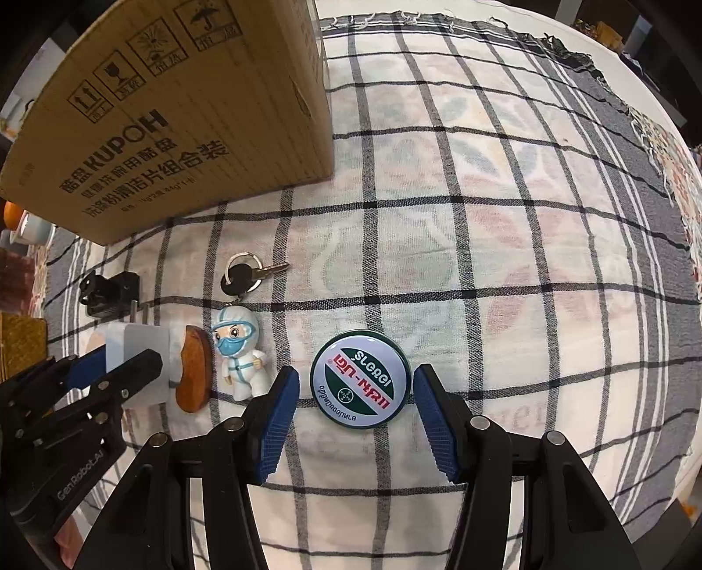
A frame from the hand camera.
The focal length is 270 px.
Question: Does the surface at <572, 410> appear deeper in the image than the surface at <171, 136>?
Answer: yes

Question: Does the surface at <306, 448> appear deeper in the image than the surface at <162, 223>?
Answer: no

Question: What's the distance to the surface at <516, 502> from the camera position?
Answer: around 4.7 inches

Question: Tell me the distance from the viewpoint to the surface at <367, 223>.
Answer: around 6.0 inches

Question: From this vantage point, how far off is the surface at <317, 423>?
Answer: around 5.5 inches

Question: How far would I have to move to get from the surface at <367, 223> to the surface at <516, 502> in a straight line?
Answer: around 8.2 inches

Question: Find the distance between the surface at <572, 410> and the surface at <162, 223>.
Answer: around 13.0 inches

